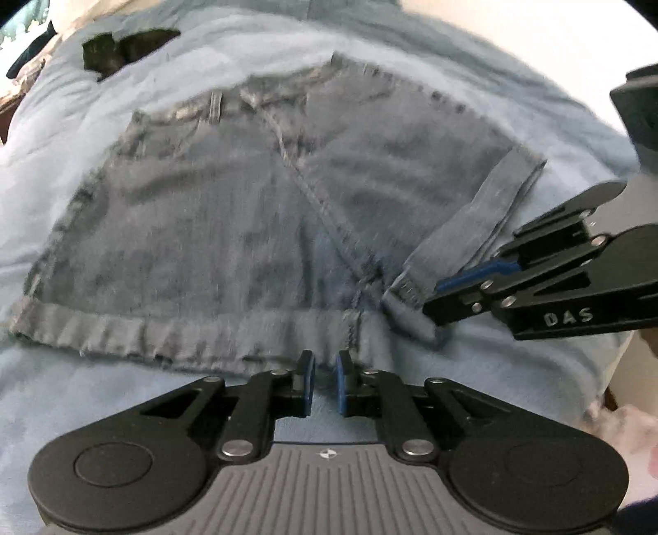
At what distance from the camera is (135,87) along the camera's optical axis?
0.43 meters

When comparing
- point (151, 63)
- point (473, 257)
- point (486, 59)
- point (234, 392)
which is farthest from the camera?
point (486, 59)

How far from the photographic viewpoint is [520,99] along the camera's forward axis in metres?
0.57

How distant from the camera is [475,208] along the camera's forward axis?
229 mm

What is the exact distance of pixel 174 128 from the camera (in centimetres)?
28.1

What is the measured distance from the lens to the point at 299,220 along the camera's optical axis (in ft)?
0.70

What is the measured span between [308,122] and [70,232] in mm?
262

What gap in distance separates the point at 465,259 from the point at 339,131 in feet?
0.56

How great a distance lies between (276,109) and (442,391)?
318 mm

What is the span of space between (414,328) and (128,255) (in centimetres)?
22.0

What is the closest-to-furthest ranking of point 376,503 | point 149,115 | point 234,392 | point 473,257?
point 376,503 < point 234,392 < point 473,257 < point 149,115

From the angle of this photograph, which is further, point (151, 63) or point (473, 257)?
point (151, 63)

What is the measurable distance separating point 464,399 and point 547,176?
1.112ft

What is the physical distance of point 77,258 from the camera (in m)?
0.20

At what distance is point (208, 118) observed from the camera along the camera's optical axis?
11.25 inches

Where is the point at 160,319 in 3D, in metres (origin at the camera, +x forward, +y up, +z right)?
(0.188, -0.022, -0.118)

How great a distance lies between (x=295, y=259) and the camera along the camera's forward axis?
20.0 centimetres

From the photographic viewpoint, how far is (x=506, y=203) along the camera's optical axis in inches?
9.10

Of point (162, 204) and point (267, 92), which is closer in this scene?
point (162, 204)

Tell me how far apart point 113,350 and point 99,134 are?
365 millimetres

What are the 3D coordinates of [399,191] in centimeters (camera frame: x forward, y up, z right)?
(22.9, 7.5, 5.4)

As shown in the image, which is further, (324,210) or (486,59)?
(486,59)

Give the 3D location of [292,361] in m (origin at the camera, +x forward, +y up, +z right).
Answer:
(0.161, -0.040, -0.021)
